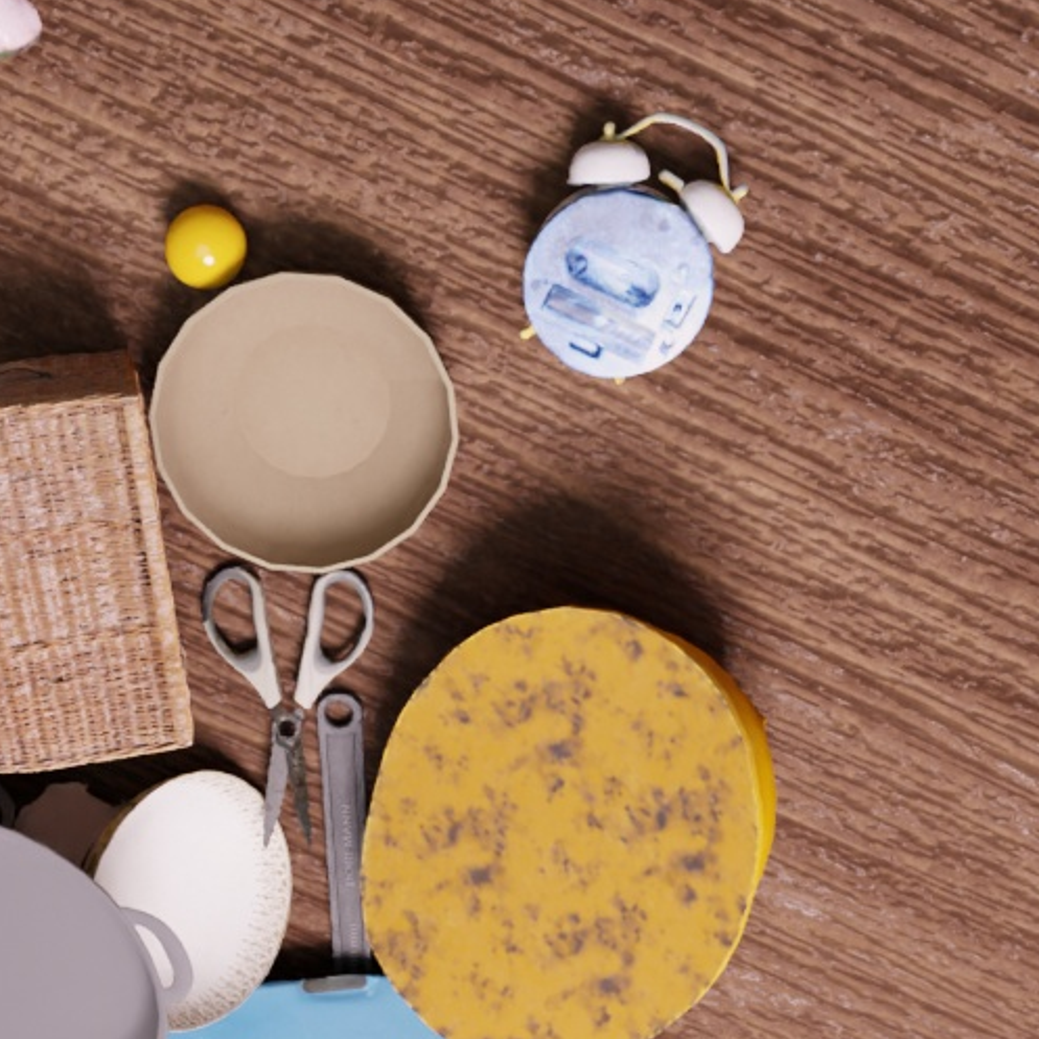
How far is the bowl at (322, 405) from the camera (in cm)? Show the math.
Opposite edges: (149, 422), (457, 422)
Actual size ~ 15.4 cm
Size in the image = 457 - 149 = 308 px
Focal length ~ 1920 px
Distance = focal length * actual size / size in the image = 1920 * 15.4 / 308 = 96.0 cm
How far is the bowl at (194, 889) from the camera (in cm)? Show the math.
Opposite edges: (154, 787), (256, 989)
Actual size ~ 12.6 cm
Size in the image = sqrt((256 - 154)**2 + (989 - 787)**2) = 226 px
Distance = focal length * actual size / size in the image = 1920 * 12.6 / 226 = 107.0 cm
